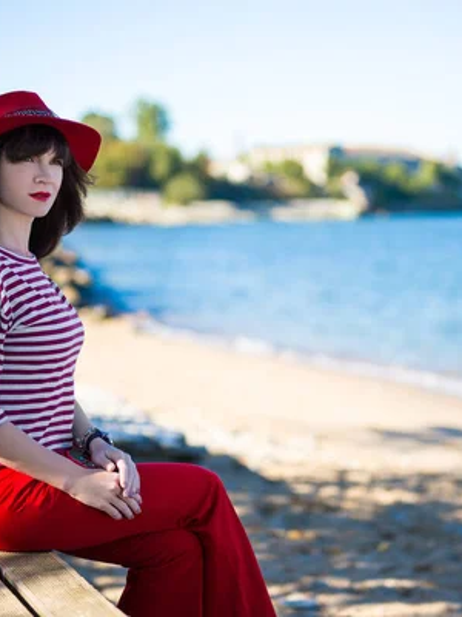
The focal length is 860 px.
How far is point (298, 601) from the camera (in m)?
4.26
